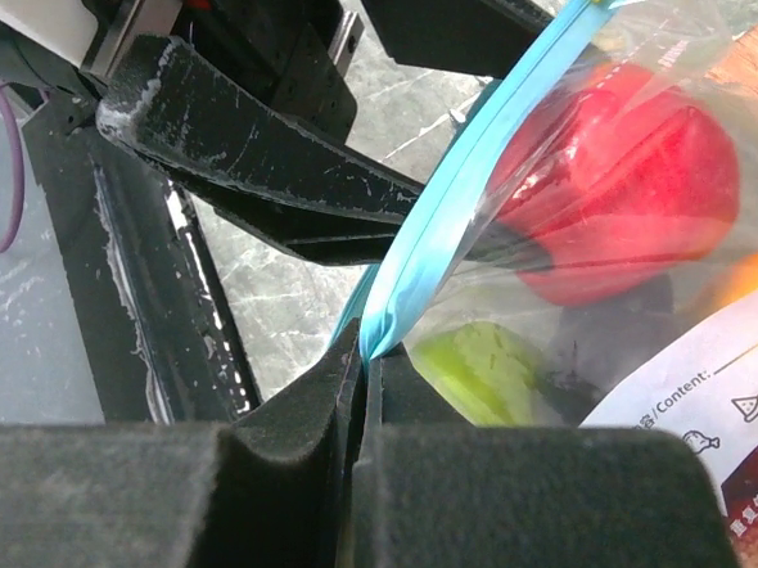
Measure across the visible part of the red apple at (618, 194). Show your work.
Real size ≈ 5.8 cm
Opposite edges: (572, 88), (654, 274)
Apparent size = √((654 − 572)² + (274 − 88)²) = 203 px
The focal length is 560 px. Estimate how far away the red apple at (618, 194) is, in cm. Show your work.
Depth = focal length × real size / apparent size = 560 × 5.8 / 203 = 16.0 cm
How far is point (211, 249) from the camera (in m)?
0.389
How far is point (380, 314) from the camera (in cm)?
11.7
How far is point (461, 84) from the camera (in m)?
0.335
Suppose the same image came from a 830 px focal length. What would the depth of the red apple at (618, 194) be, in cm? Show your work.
Depth = focal length × real size / apparent size = 830 × 5.8 / 203 = 23.7 cm
